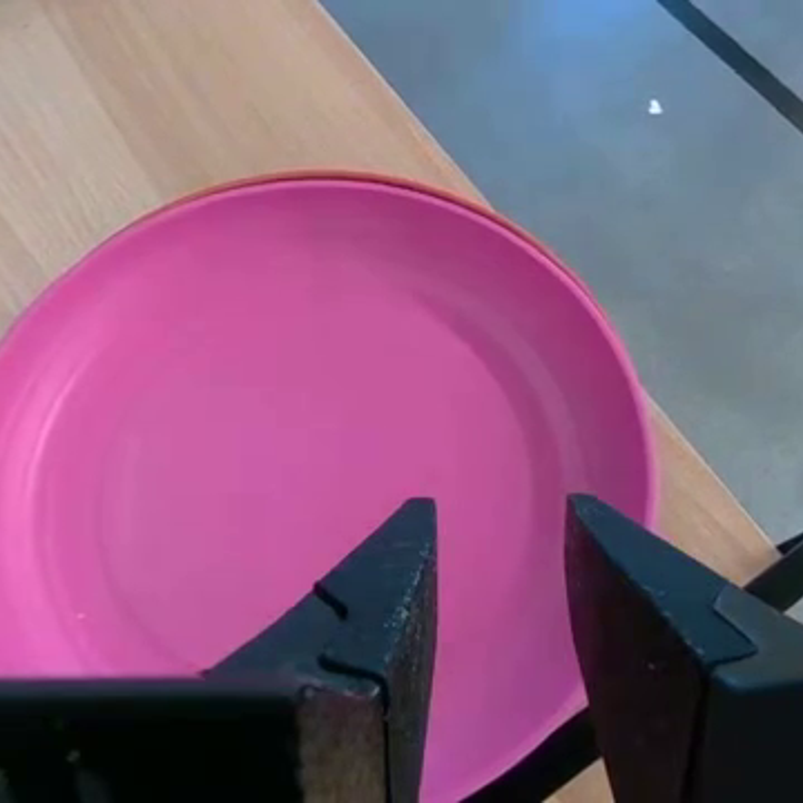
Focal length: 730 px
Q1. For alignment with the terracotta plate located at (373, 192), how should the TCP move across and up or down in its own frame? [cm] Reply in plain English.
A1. The alignment correction needed for the terracotta plate located at (373, 192) in the gripper's frame is 3.1cm left and 3.6cm up.

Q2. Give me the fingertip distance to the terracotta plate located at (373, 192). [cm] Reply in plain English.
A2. Around 16.7cm, I'd say.

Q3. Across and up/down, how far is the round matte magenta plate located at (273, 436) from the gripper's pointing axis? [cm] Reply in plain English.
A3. It's 6.1cm left and 3.4cm down in the gripper's frame.

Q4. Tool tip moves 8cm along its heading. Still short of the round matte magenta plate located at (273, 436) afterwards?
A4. Yes

